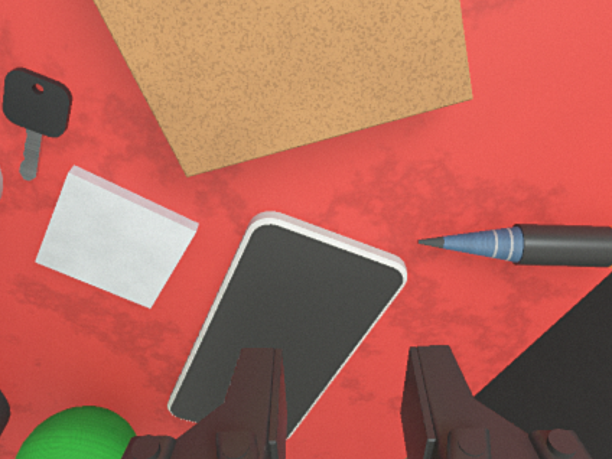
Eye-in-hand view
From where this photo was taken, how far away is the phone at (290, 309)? 0.246 meters
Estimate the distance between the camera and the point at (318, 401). 0.303 meters
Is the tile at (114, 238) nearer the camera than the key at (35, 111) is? No
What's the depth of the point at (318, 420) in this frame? 0.314 meters
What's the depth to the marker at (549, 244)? 0.209 meters
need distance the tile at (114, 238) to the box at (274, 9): 0.125 meters
